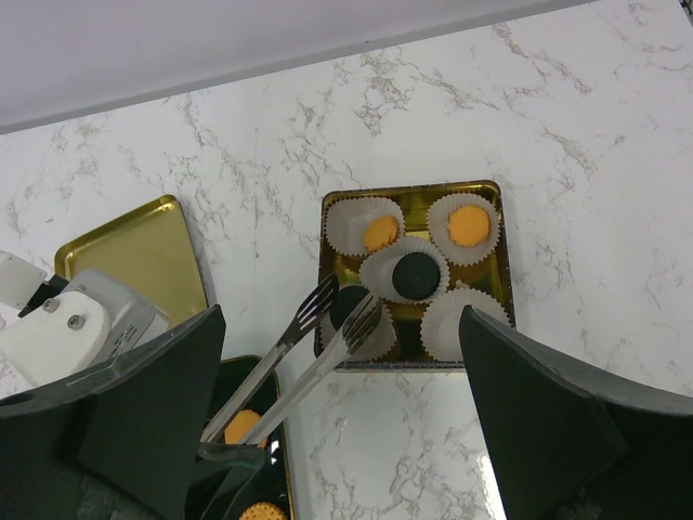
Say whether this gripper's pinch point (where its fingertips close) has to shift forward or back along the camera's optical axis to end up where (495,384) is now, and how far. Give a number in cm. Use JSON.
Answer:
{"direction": "back", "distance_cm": 3.4}

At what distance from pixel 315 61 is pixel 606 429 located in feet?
1.96

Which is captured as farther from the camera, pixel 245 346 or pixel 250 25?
pixel 250 25

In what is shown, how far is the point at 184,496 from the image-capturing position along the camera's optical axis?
115mm

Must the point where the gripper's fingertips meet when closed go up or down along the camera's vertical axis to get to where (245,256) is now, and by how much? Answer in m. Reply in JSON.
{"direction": "up", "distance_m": 0.026}

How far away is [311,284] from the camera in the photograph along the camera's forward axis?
1.477ft

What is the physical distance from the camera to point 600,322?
37.9 centimetres

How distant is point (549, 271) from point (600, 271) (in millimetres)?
45

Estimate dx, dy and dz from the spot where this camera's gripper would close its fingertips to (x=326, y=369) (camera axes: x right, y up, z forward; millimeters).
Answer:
(-11, -56, 149)

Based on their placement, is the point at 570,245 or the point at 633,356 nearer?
the point at 633,356

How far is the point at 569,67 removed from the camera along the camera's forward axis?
482mm

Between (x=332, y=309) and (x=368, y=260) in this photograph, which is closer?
(x=332, y=309)

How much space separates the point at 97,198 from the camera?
0.56 m

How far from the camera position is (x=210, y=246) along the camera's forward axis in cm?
49.4

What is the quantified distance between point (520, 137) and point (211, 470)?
17.06 inches

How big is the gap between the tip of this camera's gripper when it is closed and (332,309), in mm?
233

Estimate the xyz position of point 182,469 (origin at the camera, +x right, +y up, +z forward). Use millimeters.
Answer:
(-43, -56, 112)

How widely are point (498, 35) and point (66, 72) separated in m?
0.59

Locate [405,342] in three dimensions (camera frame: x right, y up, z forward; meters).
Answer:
(0.055, -0.074, 0.384)

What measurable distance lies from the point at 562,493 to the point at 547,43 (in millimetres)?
555

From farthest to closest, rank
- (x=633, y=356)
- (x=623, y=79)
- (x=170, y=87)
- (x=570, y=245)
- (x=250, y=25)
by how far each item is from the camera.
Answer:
(x=170, y=87)
(x=250, y=25)
(x=623, y=79)
(x=570, y=245)
(x=633, y=356)

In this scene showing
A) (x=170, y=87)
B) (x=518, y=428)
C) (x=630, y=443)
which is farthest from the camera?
(x=170, y=87)

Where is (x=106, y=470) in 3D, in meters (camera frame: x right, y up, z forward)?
(-0.044, -0.039, 0.078)

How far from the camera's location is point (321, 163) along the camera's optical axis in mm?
504

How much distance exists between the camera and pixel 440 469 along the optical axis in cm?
36.3

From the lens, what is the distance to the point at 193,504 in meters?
0.23

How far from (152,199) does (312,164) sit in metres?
0.21
